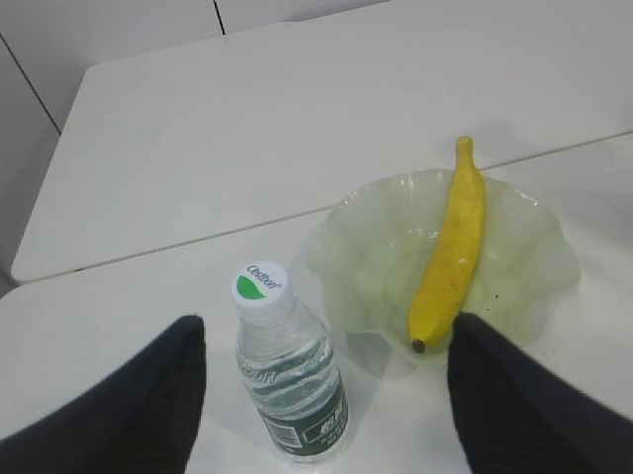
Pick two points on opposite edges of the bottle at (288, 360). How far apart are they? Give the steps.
True size ≈ 5.5 cm
Opposite edges: (241, 374), (331, 348)
Size in pixels = √((331 - 241)² + (374 - 348)²) = 94 px
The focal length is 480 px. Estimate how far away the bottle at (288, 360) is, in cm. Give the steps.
Distance = focal length · true size / size in pixels = 480 · 5.5 / 94 = 28.1 cm
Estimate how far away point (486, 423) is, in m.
0.097
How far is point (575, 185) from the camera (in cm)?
52.6
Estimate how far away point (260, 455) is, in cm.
36.3
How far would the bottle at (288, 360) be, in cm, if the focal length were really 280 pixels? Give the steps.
Distance = focal length · true size / size in pixels = 280 · 5.5 / 94 = 16.4 cm
